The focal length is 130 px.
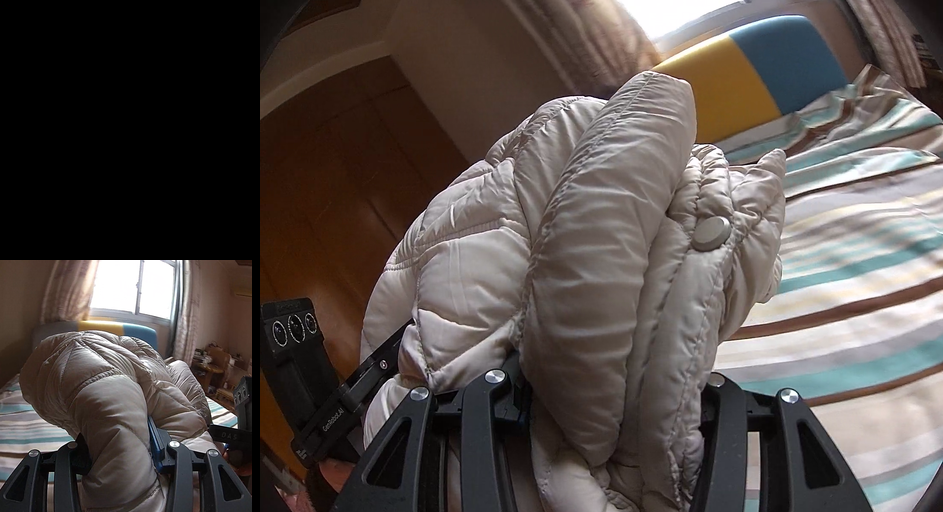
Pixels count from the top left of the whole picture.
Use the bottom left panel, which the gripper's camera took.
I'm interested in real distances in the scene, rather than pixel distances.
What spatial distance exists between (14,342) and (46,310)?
458 millimetres

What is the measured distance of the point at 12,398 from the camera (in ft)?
1.478

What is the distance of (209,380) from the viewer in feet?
4.977

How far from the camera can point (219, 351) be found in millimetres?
1701

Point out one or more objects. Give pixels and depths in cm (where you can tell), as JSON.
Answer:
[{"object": "cluttered side table", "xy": [210, 363]}, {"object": "bright window", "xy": [136, 283]}, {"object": "puffy beige quilted jacket", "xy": [101, 381], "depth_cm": 8.9}]

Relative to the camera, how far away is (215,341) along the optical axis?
1.988 m

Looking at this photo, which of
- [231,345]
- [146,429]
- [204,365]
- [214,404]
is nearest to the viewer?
[146,429]

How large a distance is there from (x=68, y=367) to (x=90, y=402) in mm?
35

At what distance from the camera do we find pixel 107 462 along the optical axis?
0.220ft

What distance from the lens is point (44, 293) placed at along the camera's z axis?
2.458ft

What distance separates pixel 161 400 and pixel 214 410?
0.592 metres

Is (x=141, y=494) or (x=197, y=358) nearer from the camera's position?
(x=141, y=494)

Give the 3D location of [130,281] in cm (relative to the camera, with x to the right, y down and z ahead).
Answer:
(5.9, -117.0, 116.7)

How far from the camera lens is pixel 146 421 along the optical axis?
0.303 feet

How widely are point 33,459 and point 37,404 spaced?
2.92 inches

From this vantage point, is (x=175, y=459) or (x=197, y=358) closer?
(x=175, y=459)

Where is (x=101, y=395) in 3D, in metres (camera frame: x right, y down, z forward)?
(-0.015, 0.006, 0.083)

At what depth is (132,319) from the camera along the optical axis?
53.33 inches
